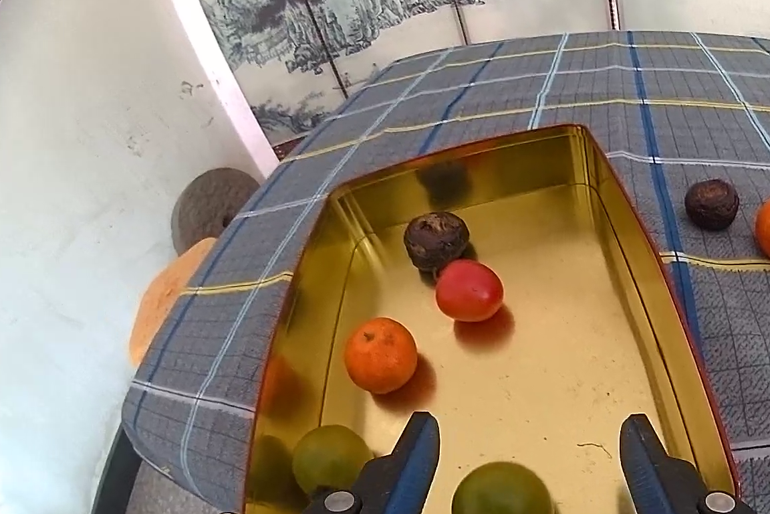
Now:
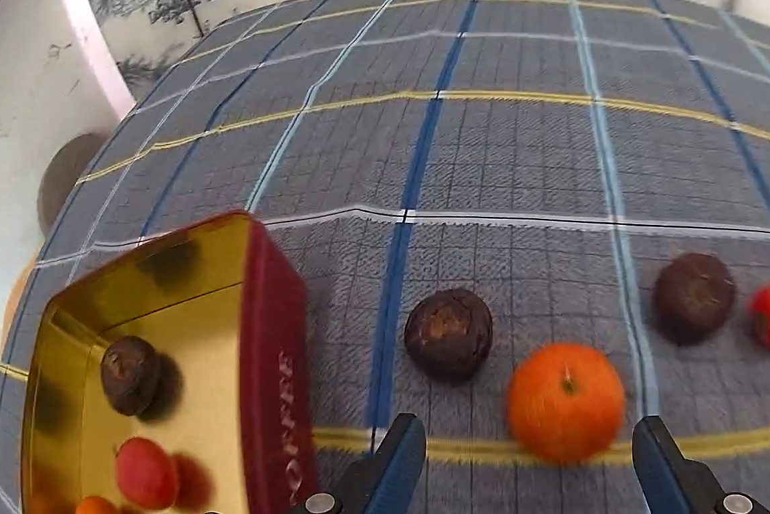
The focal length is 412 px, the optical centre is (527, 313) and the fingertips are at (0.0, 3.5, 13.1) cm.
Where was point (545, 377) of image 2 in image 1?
out of view
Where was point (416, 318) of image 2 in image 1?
[693, 191]
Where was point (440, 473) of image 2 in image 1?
[722, 275]
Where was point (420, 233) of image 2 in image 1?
[668, 167]
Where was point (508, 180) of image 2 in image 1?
[711, 145]
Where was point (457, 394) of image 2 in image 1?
[720, 237]
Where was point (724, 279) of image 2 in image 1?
out of view
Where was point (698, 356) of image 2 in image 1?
out of view
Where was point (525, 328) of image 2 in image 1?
[748, 209]
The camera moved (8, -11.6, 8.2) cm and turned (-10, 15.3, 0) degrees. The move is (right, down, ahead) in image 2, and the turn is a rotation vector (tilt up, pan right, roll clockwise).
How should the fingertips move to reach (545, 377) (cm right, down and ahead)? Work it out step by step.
Match in image 1: out of view, so can't triangulate
Estimated depth ≈ 12.7 cm
Right of the camera = (x − centre x) × depth ÷ focal length = (545 − 527) × 12.7 ÷ 412 = 0.6 cm
Down from the camera = (y − centre y) × depth ÷ focal length = (377 − 313) × 12.7 ÷ 412 = 2.0 cm
From the fingertips = (right, down, depth) − fingertips = (0.6, 2.0, 12.7) − (0.0, 3.5, 13.1) = (0.6, -1.5, -0.4) cm
Would the fingertips close on that exact spot? maybe
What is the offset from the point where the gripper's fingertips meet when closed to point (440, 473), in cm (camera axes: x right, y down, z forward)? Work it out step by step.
Match in image 1: (722, 275)
Lens distortion: large, but it has little effect on this depth
Corrected for the turn = (722, 275) rotated by (10, -15.3, 0) degrees = (603, 207)
Parallax in y = 207 − 473 = -266 px
Pixels from centre = 207 − 313 = -106 px
Depth = (focal length × move down − pixels from centre × move ahead) ÷ parallax = (412 × (-11.6) − (-106) × 8.2) ÷ (-266) = (-4779.2 − (-869.2)) ÷ (-266) = -3910 ÷ (-266) = 14.7 cm
Right of the camera ≈ -3.3 cm
Down from the camera ≈ 6.1 cm
From the fingertips = (right, down, depth) − fingertips = (-3.3, 6.1, 14.7) − (0.0, 3.5, 13.1) = (-3.3, 2.6, 1.6) cm
Would the fingertips close on that exact spot? no
